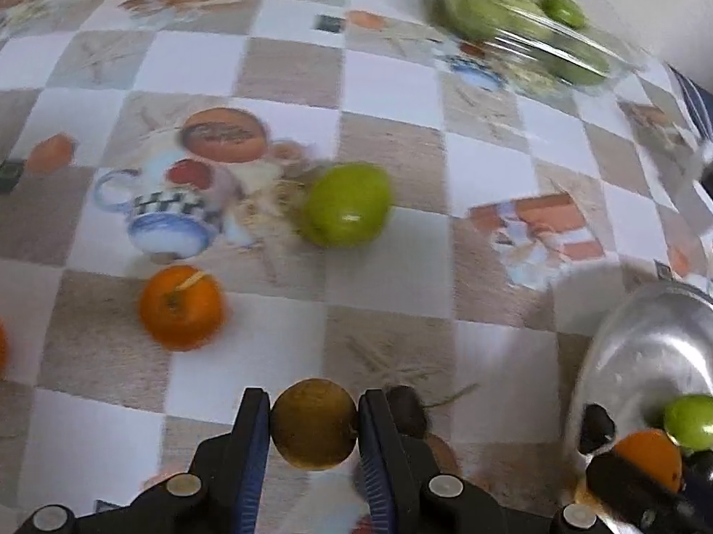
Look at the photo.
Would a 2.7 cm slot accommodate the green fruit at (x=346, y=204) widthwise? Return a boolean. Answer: False
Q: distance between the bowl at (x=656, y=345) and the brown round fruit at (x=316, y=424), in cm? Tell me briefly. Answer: Around 25.4 cm, point to point.
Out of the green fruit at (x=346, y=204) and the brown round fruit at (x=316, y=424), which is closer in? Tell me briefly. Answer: Closer: the brown round fruit
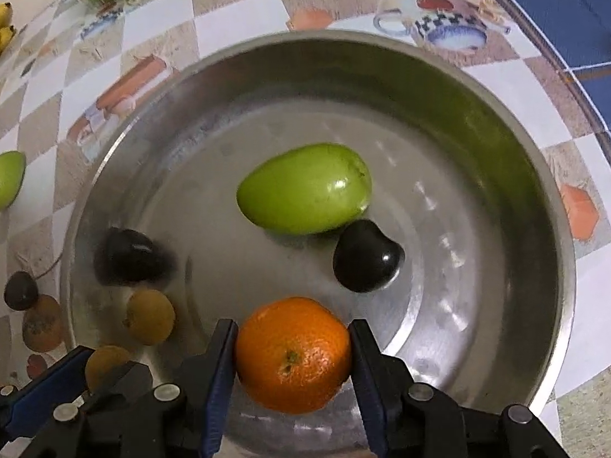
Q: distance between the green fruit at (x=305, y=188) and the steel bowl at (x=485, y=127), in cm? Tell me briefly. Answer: Around 8.6 cm, point to point.
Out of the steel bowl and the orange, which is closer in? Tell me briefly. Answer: Closer: the orange
